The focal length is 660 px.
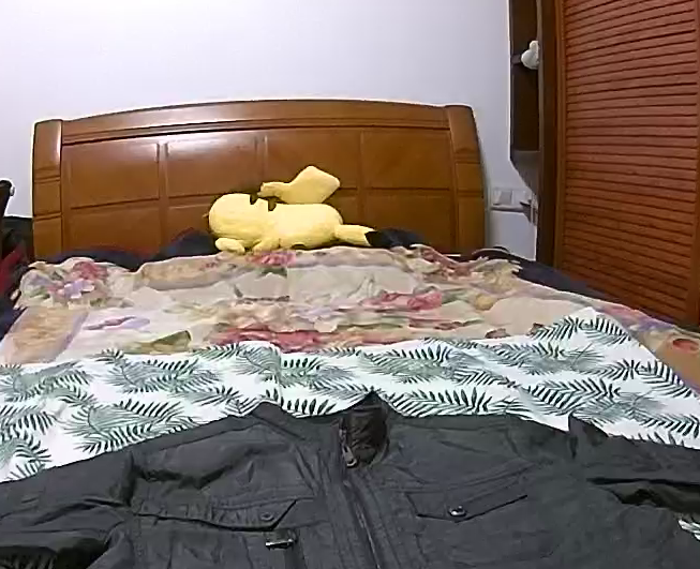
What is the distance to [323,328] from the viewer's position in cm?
131.6

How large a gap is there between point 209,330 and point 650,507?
0.926 m

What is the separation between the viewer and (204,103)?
206.6 cm

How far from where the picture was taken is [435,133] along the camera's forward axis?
221.1cm

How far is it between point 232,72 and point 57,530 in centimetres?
187.5

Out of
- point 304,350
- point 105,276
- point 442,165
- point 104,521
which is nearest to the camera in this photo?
point 104,521

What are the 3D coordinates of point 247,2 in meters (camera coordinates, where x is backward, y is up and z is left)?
(-2.071, 0.970, 0.329)

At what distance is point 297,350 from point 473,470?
0.575 m

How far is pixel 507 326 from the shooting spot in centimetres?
127.8

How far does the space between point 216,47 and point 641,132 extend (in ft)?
4.407

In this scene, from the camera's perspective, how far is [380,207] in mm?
2126

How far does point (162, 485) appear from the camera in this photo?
594mm

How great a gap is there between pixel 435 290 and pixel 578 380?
0.706 m

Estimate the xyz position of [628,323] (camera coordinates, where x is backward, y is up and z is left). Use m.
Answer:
(-1.088, -0.051, -0.490)

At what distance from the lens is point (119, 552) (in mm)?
452

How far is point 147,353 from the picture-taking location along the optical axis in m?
1.104

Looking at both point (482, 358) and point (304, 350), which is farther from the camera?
point (304, 350)

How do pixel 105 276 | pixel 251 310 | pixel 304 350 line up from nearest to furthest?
1. pixel 304 350
2. pixel 251 310
3. pixel 105 276

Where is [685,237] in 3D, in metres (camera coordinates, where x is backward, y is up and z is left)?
(-1.325, 0.135, -0.735)

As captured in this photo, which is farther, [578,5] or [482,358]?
[578,5]

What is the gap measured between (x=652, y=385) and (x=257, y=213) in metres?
1.281

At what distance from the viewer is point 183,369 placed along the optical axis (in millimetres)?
1009
